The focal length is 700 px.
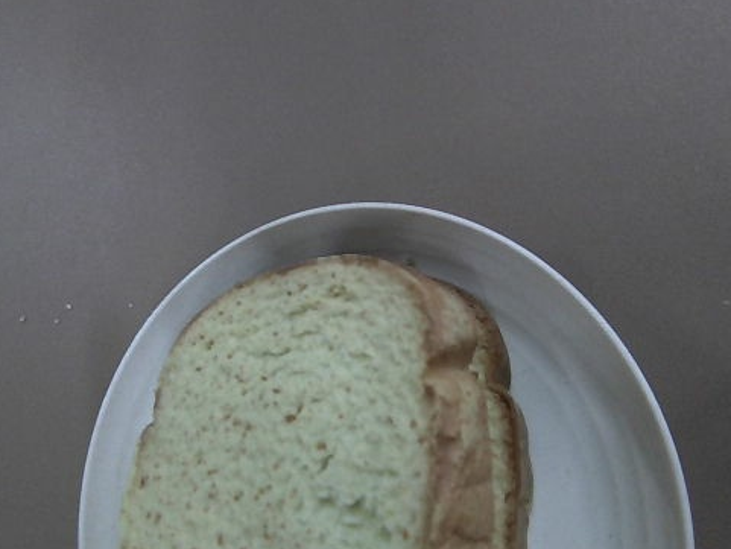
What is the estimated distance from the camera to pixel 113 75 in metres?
0.330

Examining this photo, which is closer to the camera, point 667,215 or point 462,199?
point 667,215

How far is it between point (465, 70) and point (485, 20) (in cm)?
2.0

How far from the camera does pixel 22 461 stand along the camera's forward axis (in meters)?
0.306

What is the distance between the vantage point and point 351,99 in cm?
27.4

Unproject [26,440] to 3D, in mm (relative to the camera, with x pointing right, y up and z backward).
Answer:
(-149, -73, -307)

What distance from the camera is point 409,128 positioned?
0.261 m

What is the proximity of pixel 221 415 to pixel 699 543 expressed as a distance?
0.138 m

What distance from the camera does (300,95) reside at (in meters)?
0.284

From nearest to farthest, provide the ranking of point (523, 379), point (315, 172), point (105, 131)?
point (523, 379) < point (315, 172) < point (105, 131)

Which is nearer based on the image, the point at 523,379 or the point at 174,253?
the point at 523,379

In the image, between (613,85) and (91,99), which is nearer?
(613,85)

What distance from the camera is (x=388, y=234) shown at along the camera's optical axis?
0.237 m

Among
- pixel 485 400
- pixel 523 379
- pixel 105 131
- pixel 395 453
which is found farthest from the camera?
pixel 105 131

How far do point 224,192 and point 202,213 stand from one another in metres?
0.013

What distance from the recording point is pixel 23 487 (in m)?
0.303

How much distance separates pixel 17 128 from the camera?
35.0cm

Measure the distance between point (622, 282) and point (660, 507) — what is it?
0.220 ft

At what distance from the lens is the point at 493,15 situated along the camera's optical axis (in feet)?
0.842

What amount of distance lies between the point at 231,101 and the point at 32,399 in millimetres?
159

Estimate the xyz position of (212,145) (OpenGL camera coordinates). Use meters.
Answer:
(-0.065, 0.055, -0.298)

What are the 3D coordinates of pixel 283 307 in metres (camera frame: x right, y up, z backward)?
(-0.023, -0.009, -0.194)

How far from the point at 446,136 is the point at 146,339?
0.439ft
